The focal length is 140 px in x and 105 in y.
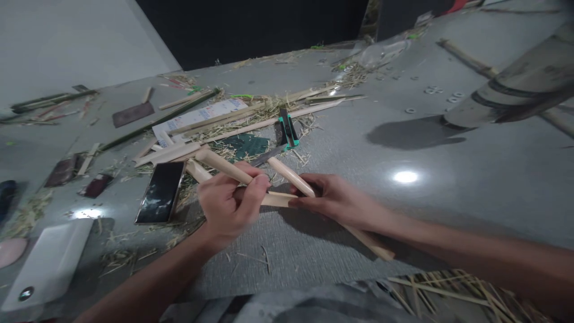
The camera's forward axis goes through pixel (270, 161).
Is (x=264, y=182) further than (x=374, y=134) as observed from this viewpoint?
No

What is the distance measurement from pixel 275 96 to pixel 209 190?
41.1cm

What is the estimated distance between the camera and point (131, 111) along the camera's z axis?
1.603ft

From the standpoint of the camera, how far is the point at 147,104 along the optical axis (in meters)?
0.503

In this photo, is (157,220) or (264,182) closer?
(264,182)

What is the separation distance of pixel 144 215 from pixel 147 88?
24.89 inches

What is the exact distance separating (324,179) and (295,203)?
0.226 ft

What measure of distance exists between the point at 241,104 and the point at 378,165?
1.343ft

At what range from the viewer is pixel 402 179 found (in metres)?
0.258

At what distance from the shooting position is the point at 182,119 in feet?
1.359

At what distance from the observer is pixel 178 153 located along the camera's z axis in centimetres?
34.6

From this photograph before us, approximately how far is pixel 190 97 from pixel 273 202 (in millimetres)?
541

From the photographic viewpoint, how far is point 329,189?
0.650ft

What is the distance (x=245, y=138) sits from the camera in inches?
14.06

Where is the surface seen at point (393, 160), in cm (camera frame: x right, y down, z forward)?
(24.5, -0.2, 28.2)

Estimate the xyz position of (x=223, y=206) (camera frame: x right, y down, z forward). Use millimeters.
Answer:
(-47, 60, 140)

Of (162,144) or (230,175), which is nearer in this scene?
(230,175)

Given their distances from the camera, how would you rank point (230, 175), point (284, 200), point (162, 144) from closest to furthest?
point (230, 175)
point (284, 200)
point (162, 144)

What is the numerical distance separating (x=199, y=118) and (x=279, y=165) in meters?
0.325

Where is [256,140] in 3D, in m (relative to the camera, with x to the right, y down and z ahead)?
(-0.036, -0.069, 0.350)

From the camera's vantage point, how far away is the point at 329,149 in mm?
312

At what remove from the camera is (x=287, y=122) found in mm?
346

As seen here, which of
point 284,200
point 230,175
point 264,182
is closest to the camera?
point 230,175
